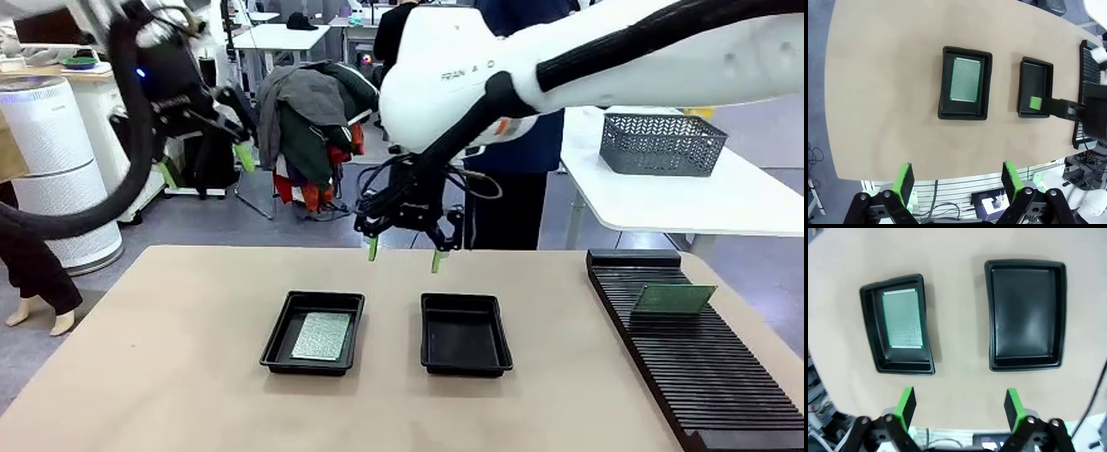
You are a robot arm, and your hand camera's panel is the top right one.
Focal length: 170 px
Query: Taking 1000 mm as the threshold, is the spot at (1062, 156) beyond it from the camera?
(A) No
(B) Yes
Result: (A) No
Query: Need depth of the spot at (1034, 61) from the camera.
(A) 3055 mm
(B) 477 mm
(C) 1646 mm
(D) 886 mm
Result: (B) 477 mm
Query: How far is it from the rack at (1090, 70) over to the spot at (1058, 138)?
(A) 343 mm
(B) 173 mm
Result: (A) 343 mm
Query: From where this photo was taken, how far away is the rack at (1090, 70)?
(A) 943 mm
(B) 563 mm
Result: (B) 563 mm
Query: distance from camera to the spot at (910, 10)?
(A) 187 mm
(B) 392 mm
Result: (B) 392 mm
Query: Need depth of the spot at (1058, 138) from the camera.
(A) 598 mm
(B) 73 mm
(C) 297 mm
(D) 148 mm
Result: (A) 598 mm
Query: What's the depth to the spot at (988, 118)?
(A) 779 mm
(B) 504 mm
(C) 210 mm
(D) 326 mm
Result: (B) 504 mm
